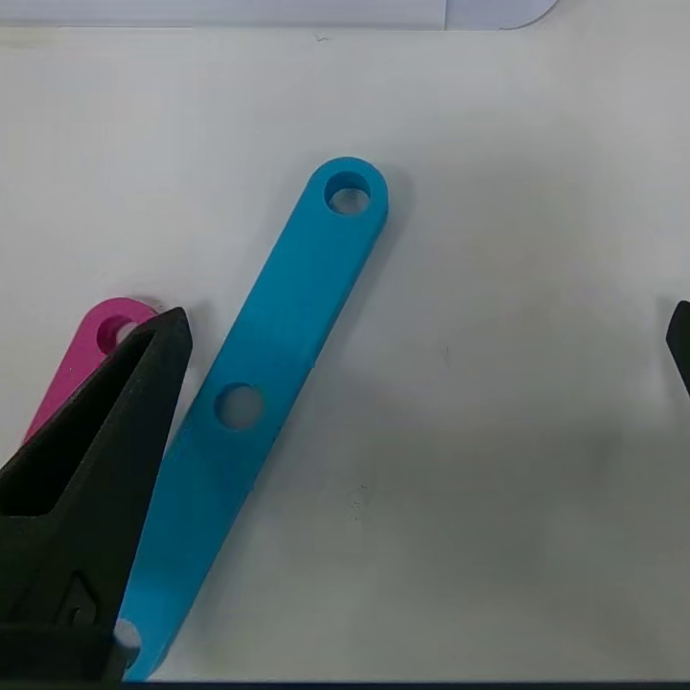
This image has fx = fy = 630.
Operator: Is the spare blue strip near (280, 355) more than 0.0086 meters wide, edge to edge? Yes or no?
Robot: Yes.
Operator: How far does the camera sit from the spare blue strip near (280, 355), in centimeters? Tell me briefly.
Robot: The camera is separated from the spare blue strip near (280, 355) by 13.2 centimeters.
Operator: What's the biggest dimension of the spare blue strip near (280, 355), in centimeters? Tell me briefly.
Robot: End to end, the spare blue strip near (280, 355) spans about 10.6 centimeters.
